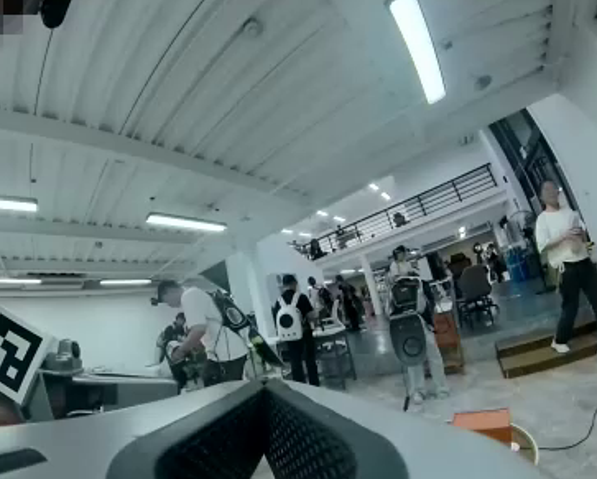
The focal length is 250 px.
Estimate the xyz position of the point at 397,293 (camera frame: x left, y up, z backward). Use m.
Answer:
(-0.916, -0.486, -2.215)

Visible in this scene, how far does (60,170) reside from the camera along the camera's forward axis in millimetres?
1810

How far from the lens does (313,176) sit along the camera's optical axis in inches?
140.07

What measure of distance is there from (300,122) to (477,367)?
3240 mm

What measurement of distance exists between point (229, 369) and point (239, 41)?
7.561ft

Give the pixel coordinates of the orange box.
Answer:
(481, 425)

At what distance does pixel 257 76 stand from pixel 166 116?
2.667 feet

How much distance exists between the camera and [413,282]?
2188 mm

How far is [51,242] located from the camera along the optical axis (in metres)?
2.887

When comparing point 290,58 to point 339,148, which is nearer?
point 290,58

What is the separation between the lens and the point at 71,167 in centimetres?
184.7

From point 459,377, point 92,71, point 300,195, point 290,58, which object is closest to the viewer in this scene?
point 92,71

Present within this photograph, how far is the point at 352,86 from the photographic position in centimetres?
210.3

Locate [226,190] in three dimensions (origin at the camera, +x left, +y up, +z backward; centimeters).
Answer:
(96.5, 67.9, -324.4)

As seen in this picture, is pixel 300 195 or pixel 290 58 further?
pixel 300 195

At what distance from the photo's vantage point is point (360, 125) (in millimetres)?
2687

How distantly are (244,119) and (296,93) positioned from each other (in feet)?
1.727

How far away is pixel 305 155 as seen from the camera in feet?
9.824
